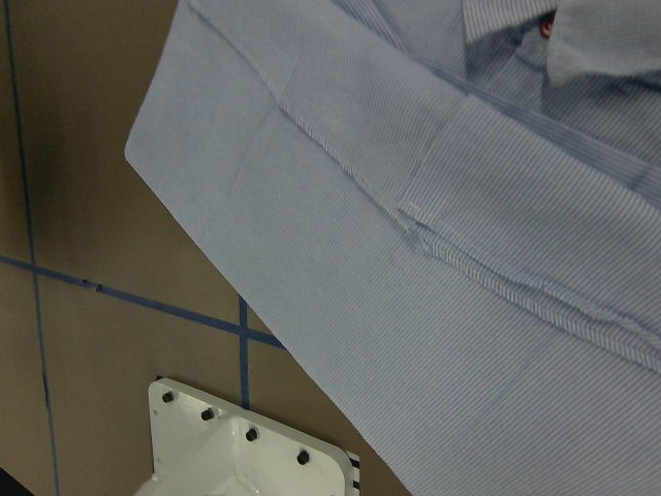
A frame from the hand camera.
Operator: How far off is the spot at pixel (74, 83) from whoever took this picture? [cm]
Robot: I'd estimate 53.8cm.
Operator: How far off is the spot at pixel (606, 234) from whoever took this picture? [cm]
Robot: I'd estimate 26.5cm.
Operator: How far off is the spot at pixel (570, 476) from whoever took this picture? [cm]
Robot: I'd estimate 29.6cm.
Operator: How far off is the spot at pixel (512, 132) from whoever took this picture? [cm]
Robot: I'd estimate 28.1cm.
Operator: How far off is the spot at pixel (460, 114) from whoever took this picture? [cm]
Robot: I'd estimate 29.6cm.
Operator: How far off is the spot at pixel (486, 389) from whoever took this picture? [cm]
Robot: I'd estimate 31.9cm.
